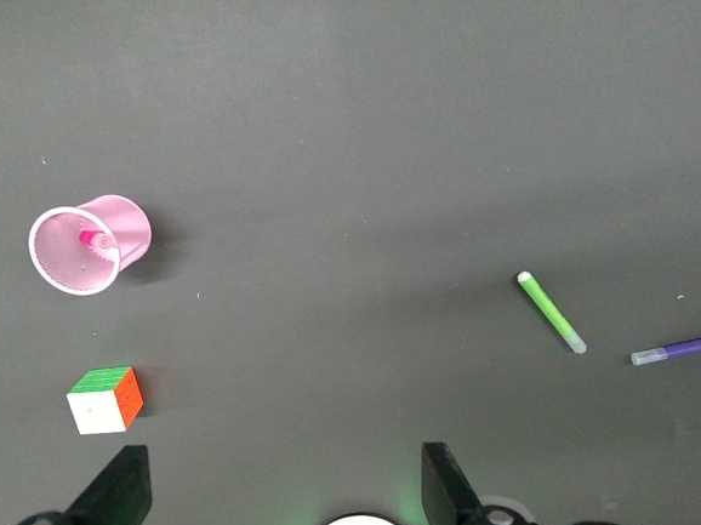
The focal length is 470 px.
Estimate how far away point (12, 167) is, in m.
0.525
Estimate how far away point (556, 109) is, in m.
0.483
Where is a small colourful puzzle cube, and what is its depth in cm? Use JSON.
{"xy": [106, 399], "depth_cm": 56.7}
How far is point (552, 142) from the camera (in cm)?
49.6
